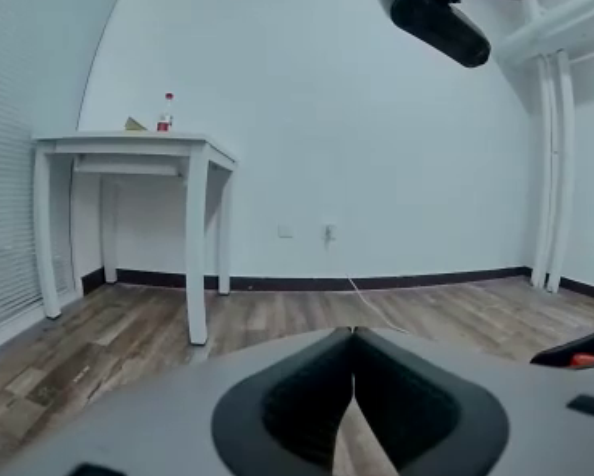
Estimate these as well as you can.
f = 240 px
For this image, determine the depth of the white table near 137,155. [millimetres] 828 mm
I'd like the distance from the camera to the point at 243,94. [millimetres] 1263 mm
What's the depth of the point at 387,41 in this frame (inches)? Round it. 48 in
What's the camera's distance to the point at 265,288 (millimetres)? 1490 mm
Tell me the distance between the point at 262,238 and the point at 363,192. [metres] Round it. 0.67 m
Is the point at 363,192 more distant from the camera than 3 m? no
